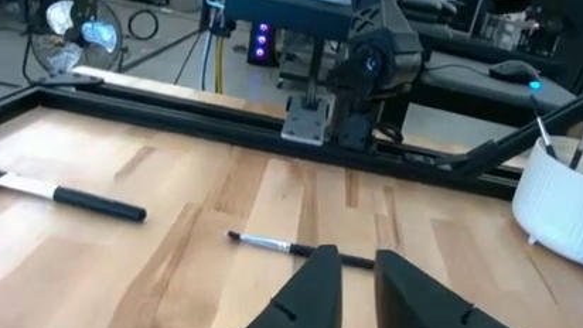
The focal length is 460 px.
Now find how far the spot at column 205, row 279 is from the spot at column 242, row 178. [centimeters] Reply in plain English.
Close to 16.0 centimetres.
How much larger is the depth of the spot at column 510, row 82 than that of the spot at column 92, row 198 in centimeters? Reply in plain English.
53.9 centimetres farther.
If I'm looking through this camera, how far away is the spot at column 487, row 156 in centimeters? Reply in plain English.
It's 51.8 centimetres away.
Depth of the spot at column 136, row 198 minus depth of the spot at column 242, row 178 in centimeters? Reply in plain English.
Depth difference is -6.7 centimetres.
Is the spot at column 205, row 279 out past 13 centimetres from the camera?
Yes
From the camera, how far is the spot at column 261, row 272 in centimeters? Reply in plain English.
I'd estimate 33.4 centimetres.
